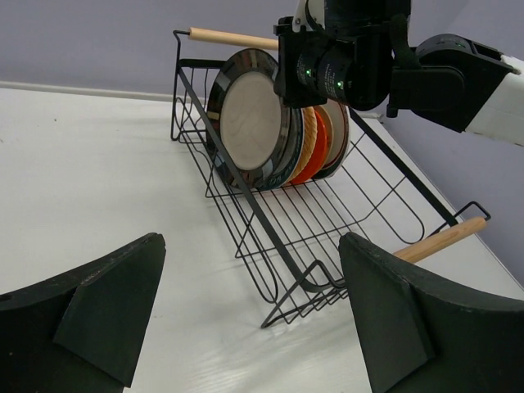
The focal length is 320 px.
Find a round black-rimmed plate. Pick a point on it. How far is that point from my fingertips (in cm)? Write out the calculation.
Where the fingertips would meet: at (251, 236), depth ~ 14.9 cm
Round black-rimmed plate: at (250, 118), depth ~ 52.1 cm
Ahead = object depth - fingertip depth = 52.1 - 14.9 = 37.2 cm
Right of the fingertips ~ -1.7 cm
Down from the fingertips ~ -15.1 cm
Straight-line distance = sqrt(ahead**2 + right**2 + down**2) = sqrt(37.2**2 + (-1.7)**2 + (-15.1)**2) = 40.2 cm
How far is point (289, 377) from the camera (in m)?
0.40
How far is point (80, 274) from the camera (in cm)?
9.3
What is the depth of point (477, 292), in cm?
7.6
